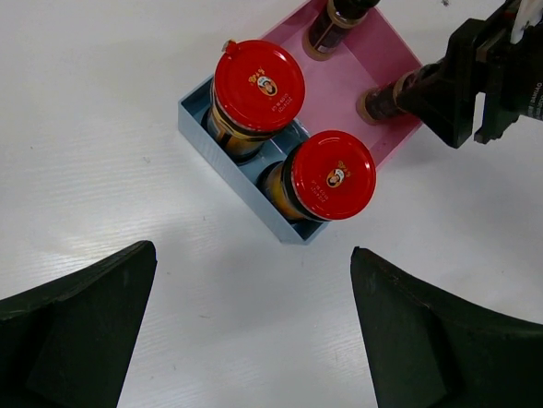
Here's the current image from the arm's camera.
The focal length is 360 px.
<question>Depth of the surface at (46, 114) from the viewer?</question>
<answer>about 34.0 centimeters</answer>
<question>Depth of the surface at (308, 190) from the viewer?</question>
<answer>about 25.7 centimeters</answer>
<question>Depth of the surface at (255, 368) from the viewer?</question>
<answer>about 36.8 centimeters</answer>
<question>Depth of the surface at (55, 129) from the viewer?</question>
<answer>about 34.1 centimeters</answer>
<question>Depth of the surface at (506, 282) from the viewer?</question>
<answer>about 46.5 centimeters</answer>
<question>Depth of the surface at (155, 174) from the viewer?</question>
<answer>about 36.1 centimeters</answer>
